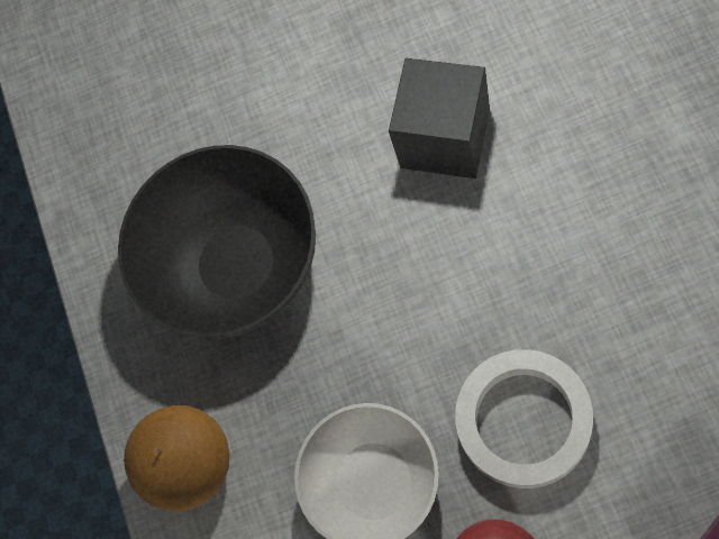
In terms of depth, which comes first from the camera: pixel (37, 238) or the bowl at (366, 474)? Answer: the bowl at (366, 474)
In this picture, how far from the camera is the box at (440, 117)? Answer: 88.1 cm
does pixel (157, 471) sit further than 52 cm away from the lens
Reply YES or NO. Answer: YES
What's the z-distance of pixel (154, 206) from the camera? Answer: 93.8 cm
Depth reading at pixel (397, 444)? Answer: 87.6 cm
camera to pixel (443, 307) distance pls Answer: 91.4 cm
